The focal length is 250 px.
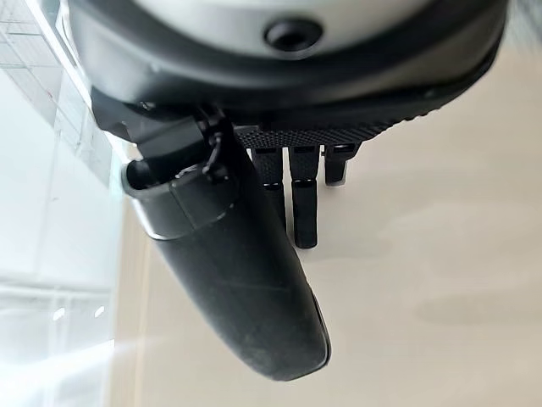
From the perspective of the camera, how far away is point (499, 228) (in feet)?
0.559

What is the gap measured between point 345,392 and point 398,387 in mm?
31

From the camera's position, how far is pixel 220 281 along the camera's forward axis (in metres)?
0.059

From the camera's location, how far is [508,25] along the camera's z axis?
0.275 meters

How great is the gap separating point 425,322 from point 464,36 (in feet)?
0.532

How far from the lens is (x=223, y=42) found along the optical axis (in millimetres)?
36

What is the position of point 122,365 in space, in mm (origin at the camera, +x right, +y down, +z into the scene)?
(-80, 84, 139)

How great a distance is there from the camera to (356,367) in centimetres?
14.6

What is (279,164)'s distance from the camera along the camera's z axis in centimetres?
12.4

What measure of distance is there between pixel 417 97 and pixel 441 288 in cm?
15.4

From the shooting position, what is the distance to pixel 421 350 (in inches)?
5.86

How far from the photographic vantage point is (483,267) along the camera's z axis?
0.163 meters

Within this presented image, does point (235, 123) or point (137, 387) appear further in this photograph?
point (137, 387)

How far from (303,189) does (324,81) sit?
0.332 ft

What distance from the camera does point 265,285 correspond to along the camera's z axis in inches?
2.50

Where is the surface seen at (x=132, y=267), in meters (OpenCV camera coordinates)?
(-0.085, 0.035, 0.158)

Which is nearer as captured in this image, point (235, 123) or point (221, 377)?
point (235, 123)

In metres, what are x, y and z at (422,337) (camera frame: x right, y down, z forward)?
(0.090, 0.075, 0.151)

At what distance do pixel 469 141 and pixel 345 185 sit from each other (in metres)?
0.101

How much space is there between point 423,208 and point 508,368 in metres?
0.104

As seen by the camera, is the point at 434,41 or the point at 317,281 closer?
the point at 434,41
